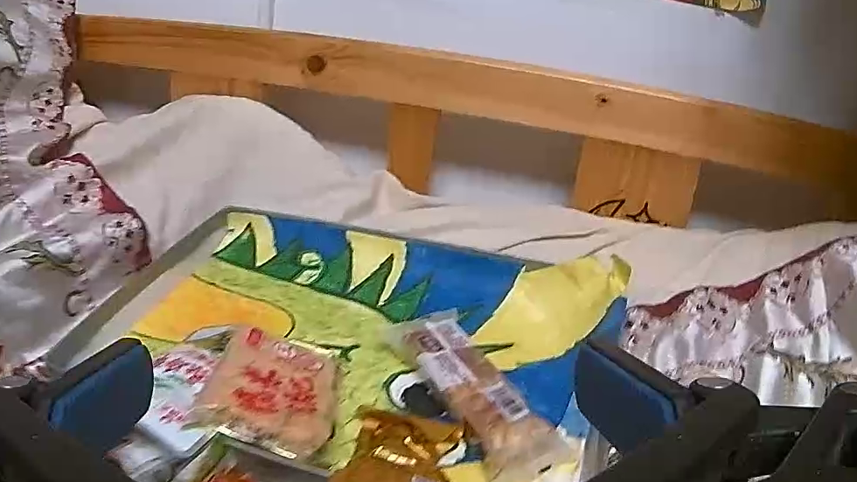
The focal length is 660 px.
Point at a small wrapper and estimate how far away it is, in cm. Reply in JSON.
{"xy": [400, 458], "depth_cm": 34.0}
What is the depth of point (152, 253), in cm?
57.6
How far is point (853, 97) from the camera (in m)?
0.55
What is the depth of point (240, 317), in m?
0.50
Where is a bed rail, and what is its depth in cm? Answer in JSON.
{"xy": [443, 96], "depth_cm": 62.6}
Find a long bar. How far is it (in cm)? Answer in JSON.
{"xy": [488, 401], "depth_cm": 37.2}
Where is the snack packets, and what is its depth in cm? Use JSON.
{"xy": [268, 392], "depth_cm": 37.0}
